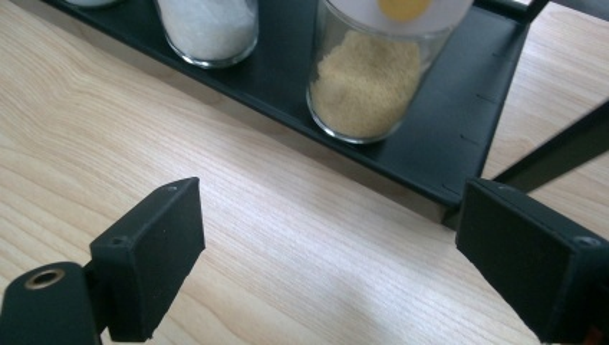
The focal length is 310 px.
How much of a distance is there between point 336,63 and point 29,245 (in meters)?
0.18

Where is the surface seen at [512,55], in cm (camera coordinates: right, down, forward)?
(15.5, -8.7, 23.1)

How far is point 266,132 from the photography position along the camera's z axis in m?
0.20

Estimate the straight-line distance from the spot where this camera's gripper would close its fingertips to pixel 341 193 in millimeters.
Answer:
75

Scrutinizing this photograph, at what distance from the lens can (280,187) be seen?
0.18m

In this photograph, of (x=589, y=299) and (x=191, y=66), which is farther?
(x=191, y=66)

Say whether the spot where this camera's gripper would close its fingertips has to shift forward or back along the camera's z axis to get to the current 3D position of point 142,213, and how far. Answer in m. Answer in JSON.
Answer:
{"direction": "back", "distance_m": 0.039}

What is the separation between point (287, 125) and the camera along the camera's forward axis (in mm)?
187

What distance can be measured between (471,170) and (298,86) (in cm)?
11.8

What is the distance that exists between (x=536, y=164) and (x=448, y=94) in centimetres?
10.8

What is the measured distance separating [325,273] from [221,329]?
57 millimetres

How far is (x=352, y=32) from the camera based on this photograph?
122mm

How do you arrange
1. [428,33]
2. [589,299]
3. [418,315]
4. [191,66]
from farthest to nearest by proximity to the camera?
[191,66]
[418,315]
[428,33]
[589,299]

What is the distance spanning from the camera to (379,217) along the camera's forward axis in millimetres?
180

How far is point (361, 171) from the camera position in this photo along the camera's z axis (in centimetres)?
19.3

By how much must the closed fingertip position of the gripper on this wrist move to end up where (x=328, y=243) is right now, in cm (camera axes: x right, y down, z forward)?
(0.4, 3.3, 5.9)

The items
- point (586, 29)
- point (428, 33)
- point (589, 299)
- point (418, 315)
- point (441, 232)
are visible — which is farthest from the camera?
point (586, 29)

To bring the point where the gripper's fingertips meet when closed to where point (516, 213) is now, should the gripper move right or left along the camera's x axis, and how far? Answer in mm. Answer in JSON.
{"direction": "right", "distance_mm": 41}

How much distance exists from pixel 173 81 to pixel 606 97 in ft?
1.05

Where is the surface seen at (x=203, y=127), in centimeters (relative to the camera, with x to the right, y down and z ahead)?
(-6.5, -2.9, 20.1)

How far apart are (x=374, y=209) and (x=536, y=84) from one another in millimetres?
171

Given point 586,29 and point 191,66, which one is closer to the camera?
point 191,66

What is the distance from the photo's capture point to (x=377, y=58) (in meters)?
0.13

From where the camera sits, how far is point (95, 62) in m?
0.22

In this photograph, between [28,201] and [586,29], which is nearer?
[28,201]

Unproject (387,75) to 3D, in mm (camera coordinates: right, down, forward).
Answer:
(36, -42, 135)

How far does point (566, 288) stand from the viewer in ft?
0.20
